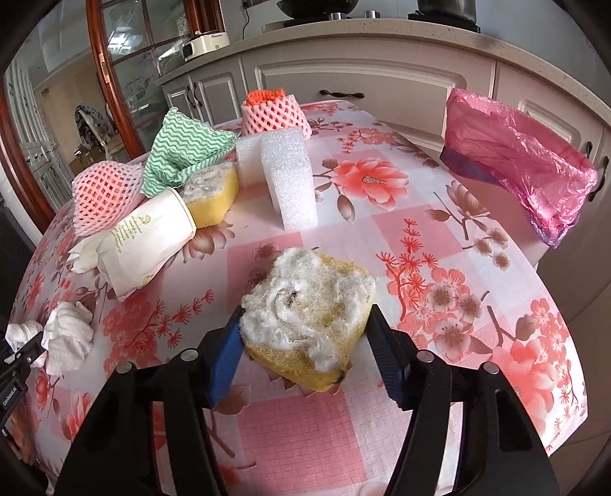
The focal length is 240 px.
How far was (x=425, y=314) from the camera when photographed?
0.124m

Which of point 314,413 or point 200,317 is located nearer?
point 314,413

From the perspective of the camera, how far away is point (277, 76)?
0.572 m

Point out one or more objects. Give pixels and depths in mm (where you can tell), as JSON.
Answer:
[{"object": "green wavy cloth", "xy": [183, 153], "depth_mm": 223}, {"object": "white foam block", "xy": [290, 179], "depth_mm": 151}, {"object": "crushed paper cup", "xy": [145, 235], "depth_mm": 145}, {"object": "dirty yellow sponge", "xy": [308, 302], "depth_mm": 109}, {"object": "pink plastic bag", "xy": [527, 159]}]

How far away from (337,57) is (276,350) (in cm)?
63.4

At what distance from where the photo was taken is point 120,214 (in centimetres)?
21.1

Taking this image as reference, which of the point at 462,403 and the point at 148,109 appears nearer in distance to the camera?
the point at 462,403

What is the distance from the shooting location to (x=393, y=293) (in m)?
0.136

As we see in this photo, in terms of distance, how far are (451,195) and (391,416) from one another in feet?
0.636

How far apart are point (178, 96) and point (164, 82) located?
151 mm

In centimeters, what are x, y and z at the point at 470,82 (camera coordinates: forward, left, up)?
(29.9, -33.7, 35.0)

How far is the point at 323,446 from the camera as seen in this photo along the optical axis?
8.6 centimetres

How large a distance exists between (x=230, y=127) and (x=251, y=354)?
0.411 metres

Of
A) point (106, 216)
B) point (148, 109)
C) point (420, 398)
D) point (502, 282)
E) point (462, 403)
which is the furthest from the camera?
point (148, 109)

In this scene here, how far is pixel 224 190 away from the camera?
0.185 meters

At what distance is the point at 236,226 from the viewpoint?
0.192 m

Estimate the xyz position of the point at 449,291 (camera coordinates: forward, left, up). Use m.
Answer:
(0.131, -0.092, -0.025)

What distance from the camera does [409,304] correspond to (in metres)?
0.130
